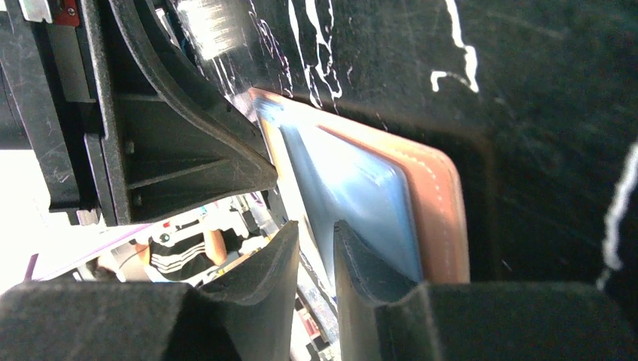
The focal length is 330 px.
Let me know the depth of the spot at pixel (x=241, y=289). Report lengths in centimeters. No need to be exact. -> The depth is 7 cm.
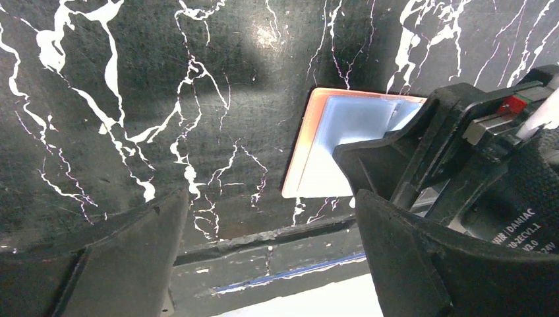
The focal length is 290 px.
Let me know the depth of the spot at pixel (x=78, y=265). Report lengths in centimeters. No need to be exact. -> The depth is 7 cm.
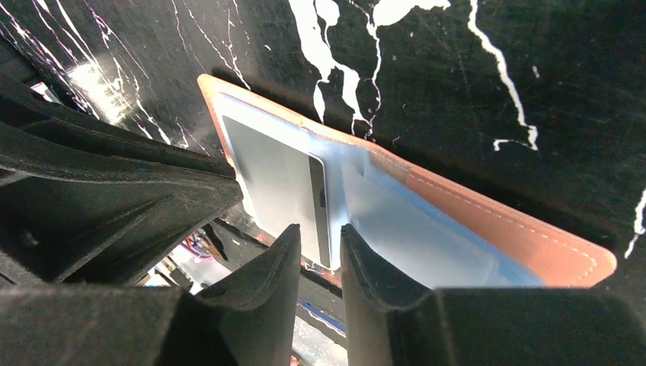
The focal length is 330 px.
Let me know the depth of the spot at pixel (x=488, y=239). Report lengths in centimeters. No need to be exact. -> The depth is 10 cm.
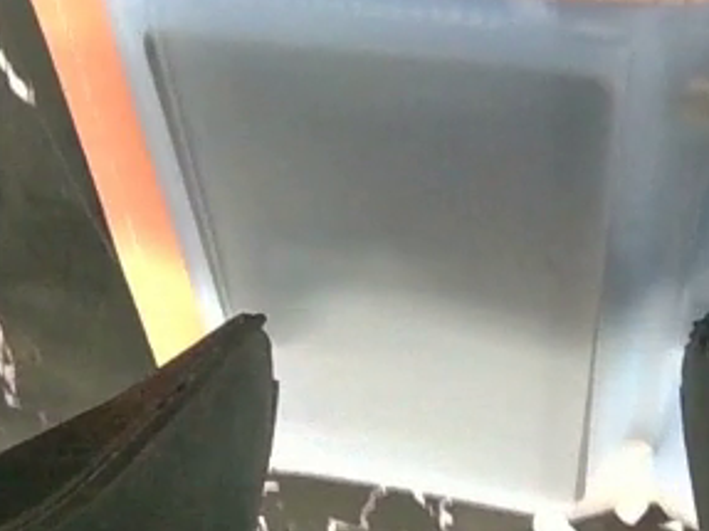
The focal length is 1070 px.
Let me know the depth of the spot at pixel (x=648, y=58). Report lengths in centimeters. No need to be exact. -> The depth is 11 cm.
